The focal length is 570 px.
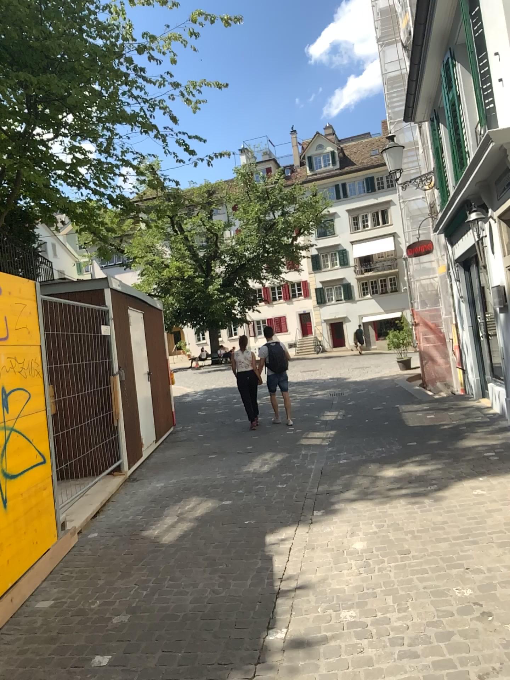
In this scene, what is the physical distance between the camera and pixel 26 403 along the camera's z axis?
392 cm

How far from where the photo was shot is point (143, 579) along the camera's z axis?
378cm

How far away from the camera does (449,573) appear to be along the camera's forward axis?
3170 millimetres

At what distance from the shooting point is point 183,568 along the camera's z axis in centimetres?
388

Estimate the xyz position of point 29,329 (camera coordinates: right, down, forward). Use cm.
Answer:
(-161, -6, 405)

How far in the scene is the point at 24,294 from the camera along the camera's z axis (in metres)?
4.05

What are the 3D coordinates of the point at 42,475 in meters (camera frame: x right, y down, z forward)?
(-1.54, 0.99, 4.12)

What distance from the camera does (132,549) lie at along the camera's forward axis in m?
4.34

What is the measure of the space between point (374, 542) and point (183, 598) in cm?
130

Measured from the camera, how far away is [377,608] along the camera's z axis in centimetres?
293

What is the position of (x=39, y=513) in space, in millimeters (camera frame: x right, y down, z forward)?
(-1529, 1235, 4039)

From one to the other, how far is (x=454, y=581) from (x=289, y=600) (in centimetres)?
90

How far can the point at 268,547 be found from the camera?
13.3 ft

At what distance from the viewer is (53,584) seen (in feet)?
12.6
